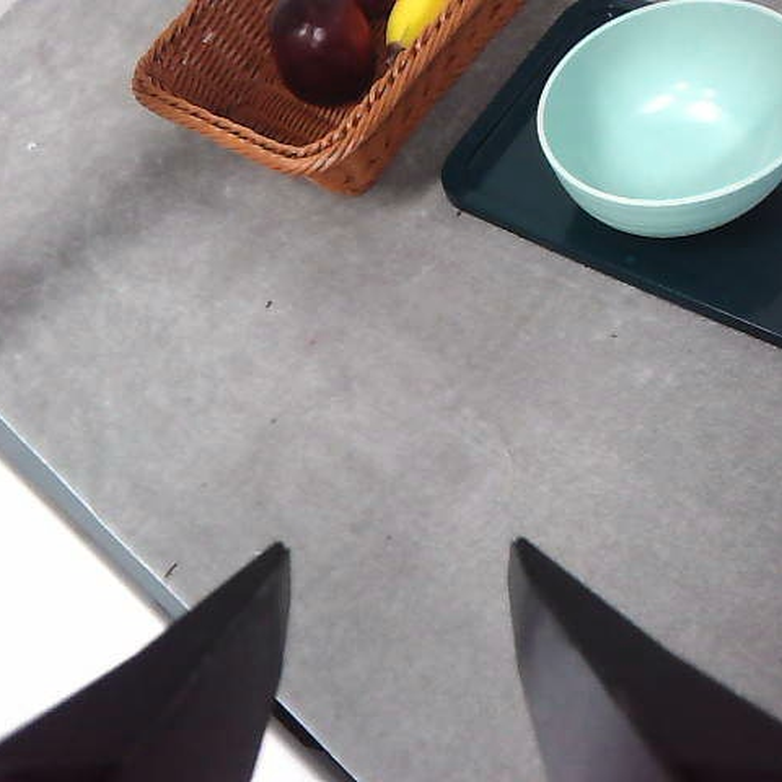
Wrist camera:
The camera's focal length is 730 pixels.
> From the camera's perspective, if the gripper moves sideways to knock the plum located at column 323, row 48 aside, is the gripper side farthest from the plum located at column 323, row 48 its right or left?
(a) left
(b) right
b
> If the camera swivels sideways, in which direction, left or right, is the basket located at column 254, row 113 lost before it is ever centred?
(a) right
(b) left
a
